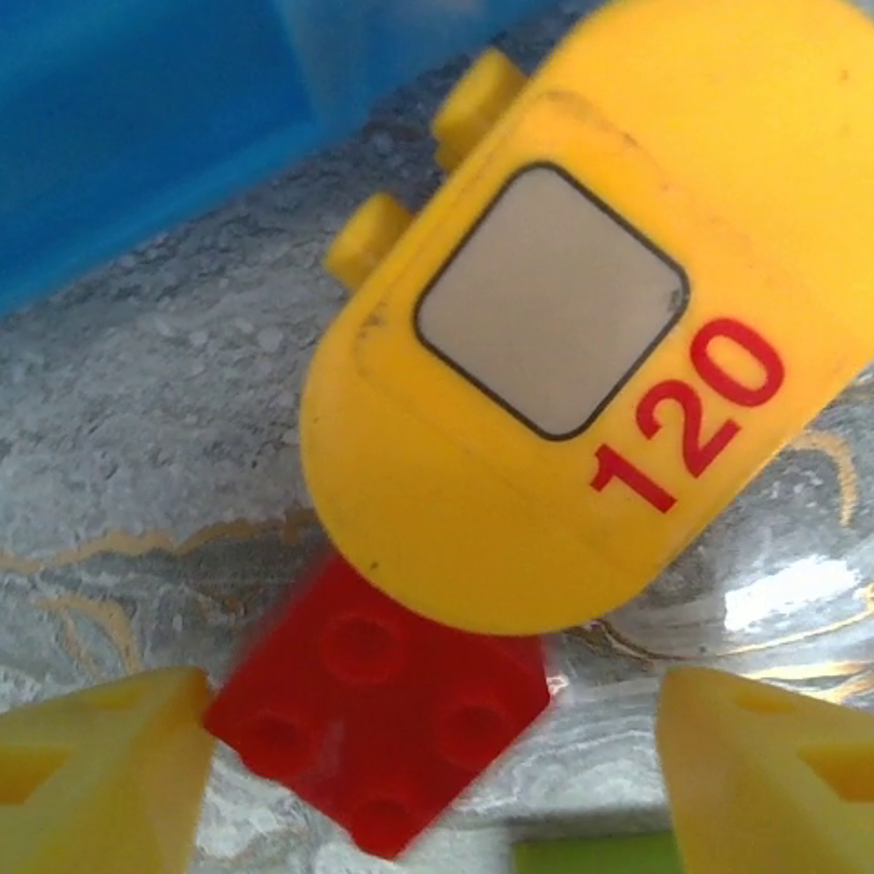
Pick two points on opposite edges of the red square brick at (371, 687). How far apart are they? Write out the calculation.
Real size ≈ 3.0 cm
Endpoints: (277, 621), (485, 768)
Apparent size = √((485 − 277)² + (768 − 621)²) = 255 px
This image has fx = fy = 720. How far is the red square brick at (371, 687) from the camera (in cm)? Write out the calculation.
Depth = focal length × real size / apparent size = 720 × 3.0 / 255 = 8.5 cm
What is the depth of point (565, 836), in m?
0.110
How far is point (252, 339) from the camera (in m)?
0.094
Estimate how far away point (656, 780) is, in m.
0.107
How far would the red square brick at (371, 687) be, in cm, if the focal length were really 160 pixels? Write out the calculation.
Depth = focal length × real size / apparent size = 160 × 3.0 / 255 = 1.9 cm
